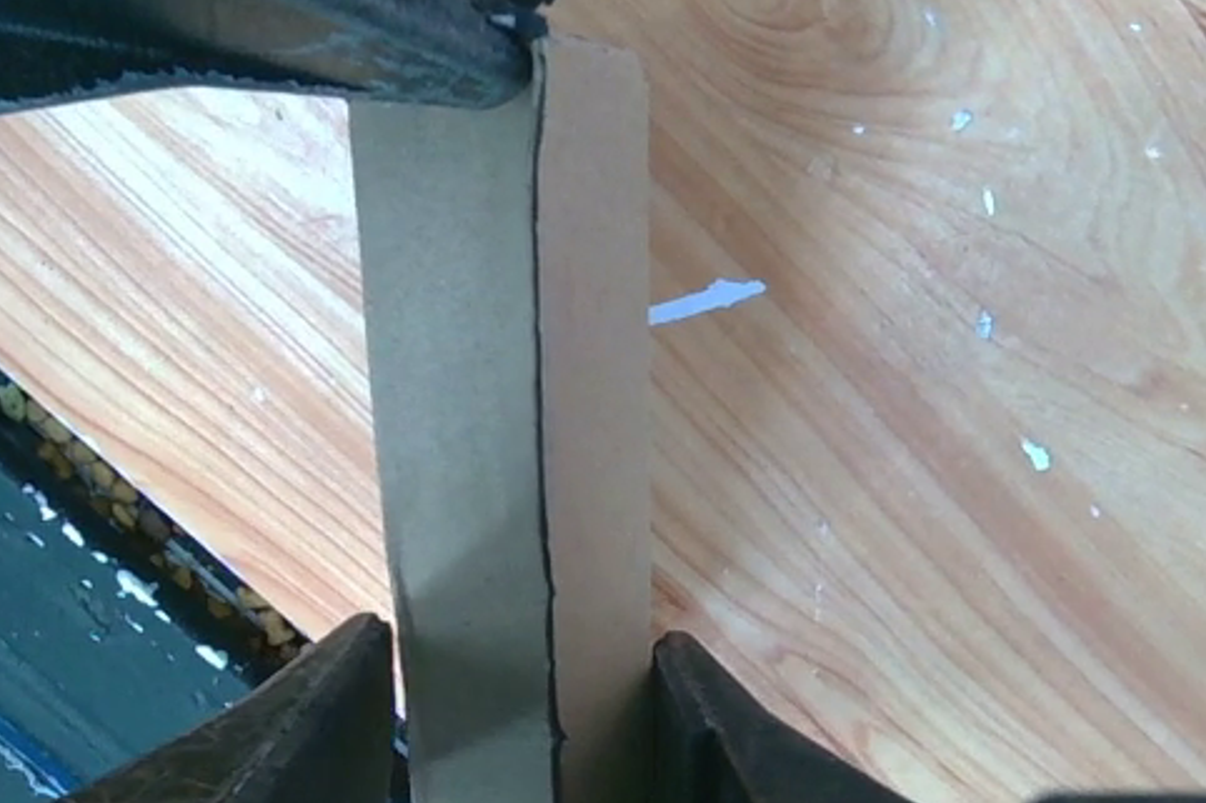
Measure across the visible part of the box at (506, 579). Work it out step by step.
Real size ≈ 3.3 cm
Edge pixels: (390, 583), (650, 575)
Apparent size = √((650 - 390)² + (583 - 575)²) = 260 px
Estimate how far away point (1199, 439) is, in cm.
18.8
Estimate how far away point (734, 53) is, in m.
0.178
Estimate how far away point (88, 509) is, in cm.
24.5
